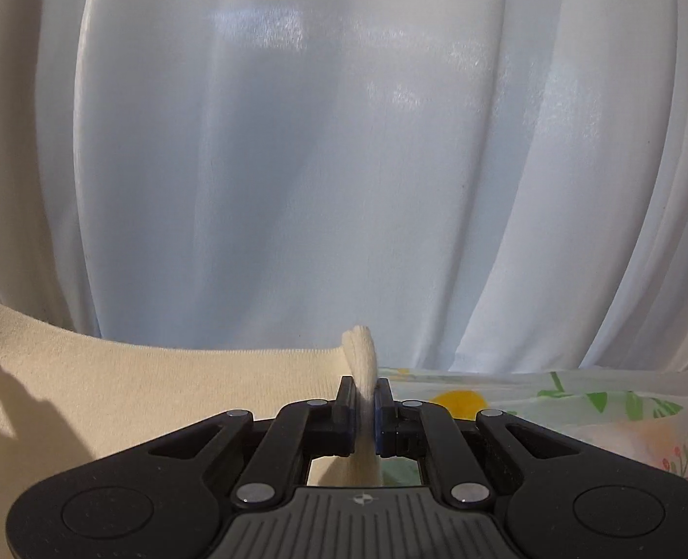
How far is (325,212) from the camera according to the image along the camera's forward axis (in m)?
0.264

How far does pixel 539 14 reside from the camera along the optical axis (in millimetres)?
177

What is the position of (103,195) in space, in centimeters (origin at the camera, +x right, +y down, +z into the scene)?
(-18.9, -6.8, 23.7)

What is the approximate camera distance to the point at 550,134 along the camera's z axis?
0.732ft

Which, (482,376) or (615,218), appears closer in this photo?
(615,218)

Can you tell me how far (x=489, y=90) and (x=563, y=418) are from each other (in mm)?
261

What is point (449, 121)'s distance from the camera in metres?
0.226

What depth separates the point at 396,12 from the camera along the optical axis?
0.188 m

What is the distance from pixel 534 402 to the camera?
272 millimetres

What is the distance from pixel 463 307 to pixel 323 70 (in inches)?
8.67

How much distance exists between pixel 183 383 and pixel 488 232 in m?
0.237

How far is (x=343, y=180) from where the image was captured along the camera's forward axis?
0.825 ft

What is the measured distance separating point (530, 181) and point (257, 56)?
0.214 metres

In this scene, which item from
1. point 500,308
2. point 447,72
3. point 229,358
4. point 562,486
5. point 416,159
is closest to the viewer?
point 562,486

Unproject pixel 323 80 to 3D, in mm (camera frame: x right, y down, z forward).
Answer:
(-15, -131, 214)

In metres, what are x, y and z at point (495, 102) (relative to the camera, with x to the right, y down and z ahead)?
(0.103, -0.124, 0.217)

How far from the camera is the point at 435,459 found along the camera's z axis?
0.212 feet

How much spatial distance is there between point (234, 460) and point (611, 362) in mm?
416

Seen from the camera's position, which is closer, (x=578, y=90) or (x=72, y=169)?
(x=578, y=90)

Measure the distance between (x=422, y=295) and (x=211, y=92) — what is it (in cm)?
22.6

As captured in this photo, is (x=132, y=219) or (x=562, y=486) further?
(x=132, y=219)

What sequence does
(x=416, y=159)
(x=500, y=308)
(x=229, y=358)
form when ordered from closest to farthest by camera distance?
(x=229, y=358), (x=416, y=159), (x=500, y=308)

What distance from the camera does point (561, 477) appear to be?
5.2 cm
